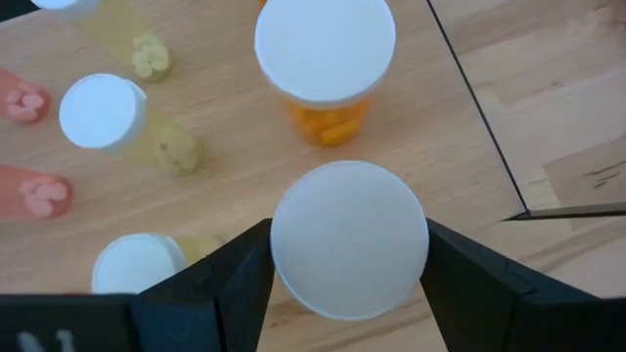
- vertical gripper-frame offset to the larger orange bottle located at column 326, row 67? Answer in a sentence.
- For the arm to point straight at the larger orange bottle located at column 326, row 67, its up/down shift in the gripper's own frame is 53 millimeters up.
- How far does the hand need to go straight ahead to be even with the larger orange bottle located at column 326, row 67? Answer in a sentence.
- Depth-wise, along the approach, the larger orange bottle located at column 326, row 67 lies in front of the fingers by 18 millimeters.
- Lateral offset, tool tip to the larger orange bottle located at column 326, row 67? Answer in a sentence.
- The left/right displacement of the larger orange bottle located at column 326, row 67 relative to the tool tip is 8 millimeters to the left.
